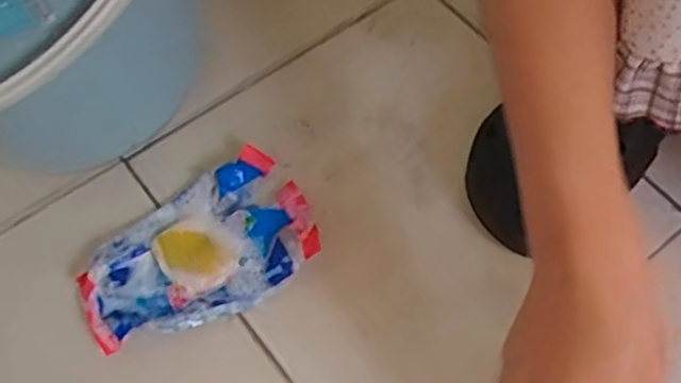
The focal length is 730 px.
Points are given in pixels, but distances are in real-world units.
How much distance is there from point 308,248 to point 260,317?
0.057 meters

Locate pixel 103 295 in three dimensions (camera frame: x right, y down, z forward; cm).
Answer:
(-16.0, 7.0, 48.9)

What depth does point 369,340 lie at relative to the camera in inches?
19.41

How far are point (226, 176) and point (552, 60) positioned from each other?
0.273m

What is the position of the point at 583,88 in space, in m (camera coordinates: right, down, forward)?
(0.111, -0.047, 0.332)

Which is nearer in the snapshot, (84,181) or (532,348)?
(532,348)

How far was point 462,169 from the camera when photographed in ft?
1.779

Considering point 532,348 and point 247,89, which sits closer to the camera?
point 532,348

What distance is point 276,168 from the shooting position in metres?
0.548

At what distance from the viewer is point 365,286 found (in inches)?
20.04

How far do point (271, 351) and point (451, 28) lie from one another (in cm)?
30.8

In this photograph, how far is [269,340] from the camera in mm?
488

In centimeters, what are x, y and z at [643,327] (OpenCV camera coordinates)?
(13.1, 5.9, 31.5)

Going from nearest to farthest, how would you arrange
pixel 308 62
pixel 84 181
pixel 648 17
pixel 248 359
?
pixel 648 17 → pixel 248 359 → pixel 84 181 → pixel 308 62

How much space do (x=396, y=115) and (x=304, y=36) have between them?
0.104 metres

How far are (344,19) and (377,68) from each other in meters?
0.055

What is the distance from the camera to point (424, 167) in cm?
55.2

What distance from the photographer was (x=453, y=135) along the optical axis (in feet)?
1.847

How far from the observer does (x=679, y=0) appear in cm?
30.5

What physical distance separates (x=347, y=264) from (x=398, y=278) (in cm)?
3.7

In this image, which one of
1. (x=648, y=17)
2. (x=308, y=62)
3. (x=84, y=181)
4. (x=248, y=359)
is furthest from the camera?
(x=308, y=62)

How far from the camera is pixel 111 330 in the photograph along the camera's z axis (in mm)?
473

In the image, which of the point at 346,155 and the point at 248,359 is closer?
the point at 248,359
